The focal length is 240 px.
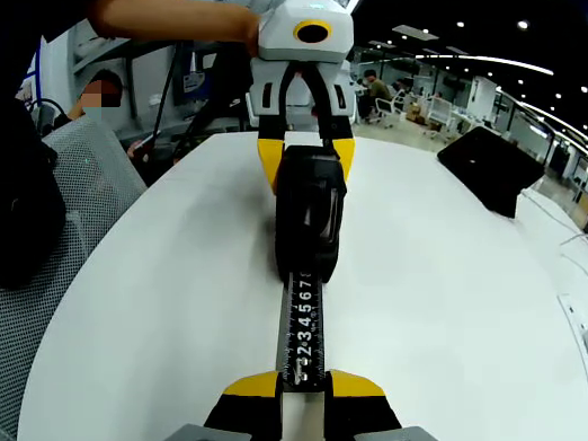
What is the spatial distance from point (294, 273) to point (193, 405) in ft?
0.371

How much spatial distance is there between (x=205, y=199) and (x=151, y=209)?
7.4cm

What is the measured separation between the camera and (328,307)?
162 millimetres

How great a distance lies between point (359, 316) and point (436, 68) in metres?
6.234

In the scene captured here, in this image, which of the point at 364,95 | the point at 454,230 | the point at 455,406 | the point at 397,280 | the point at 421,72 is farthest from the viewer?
the point at 421,72

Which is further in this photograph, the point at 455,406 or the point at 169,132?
the point at 169,132

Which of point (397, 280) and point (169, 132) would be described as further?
point (169, 132)

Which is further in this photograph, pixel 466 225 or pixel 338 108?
pixel 466 225

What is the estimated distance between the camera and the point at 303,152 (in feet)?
0.556

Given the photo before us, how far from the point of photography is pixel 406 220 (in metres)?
0.257

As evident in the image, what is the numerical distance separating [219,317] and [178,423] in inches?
3.16

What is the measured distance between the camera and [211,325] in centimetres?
14.6

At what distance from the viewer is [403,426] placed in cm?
8.8

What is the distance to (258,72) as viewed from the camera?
18.7cm

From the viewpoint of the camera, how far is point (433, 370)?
117mm

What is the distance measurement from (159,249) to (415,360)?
0.238 meters

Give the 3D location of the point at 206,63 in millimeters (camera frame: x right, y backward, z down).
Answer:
(-1009, -2204, -1850)

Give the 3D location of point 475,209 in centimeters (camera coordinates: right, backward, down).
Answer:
(28.8, -30.2, -2.9)

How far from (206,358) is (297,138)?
18.75 inches

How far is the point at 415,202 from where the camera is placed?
0.964 feet

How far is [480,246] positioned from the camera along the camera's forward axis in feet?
0.745

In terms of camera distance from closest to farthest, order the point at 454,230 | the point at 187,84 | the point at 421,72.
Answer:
the point at 454,230, the point at 187,84, the point at 421,72

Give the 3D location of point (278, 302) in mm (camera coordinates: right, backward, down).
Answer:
(-11, -164, 59)
